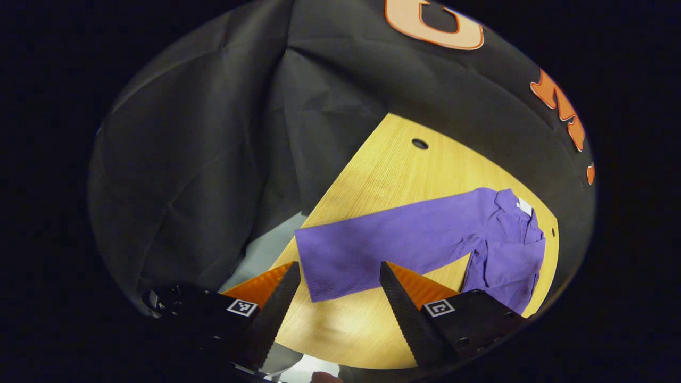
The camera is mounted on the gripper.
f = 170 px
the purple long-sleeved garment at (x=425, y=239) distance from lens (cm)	26.2
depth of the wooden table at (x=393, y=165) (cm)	37.6
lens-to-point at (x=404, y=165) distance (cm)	37.9
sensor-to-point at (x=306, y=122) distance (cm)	65.4
